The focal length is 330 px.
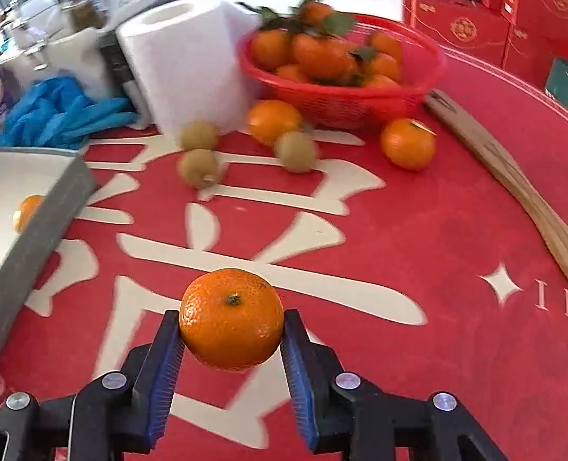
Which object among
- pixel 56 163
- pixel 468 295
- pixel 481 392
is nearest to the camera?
pixel 481 392

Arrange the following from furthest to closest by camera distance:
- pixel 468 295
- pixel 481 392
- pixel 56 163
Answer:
pixel 56 163, pixel 468 295, pixel 481 392

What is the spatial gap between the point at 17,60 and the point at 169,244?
30.0cm

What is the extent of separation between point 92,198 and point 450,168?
0.907 ft

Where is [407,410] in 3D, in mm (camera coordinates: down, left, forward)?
(45, -33, 70)

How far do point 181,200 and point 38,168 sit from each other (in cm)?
16.2

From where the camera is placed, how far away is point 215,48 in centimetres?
20.6

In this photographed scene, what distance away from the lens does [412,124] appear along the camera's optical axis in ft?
0.679

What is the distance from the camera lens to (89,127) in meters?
0.256

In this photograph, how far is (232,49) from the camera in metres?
0.222

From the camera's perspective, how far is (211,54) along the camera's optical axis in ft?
0.679

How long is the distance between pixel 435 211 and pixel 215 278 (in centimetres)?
15.5

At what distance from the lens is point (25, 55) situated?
0.737 feet

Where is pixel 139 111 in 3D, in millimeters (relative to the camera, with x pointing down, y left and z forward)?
(-108, 126, 257)

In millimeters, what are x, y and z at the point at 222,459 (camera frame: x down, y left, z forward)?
(107, 24, 123)

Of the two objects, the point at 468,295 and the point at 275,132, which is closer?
the point at 468,295

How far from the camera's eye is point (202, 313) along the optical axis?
3.98 inches

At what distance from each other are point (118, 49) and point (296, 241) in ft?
0.738

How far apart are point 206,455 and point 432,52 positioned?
0.331m

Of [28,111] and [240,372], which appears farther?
[28,111]

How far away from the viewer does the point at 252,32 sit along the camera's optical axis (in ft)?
0.792

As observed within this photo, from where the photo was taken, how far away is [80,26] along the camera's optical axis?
217 mm

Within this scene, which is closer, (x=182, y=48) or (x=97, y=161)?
(x=182, y=48)
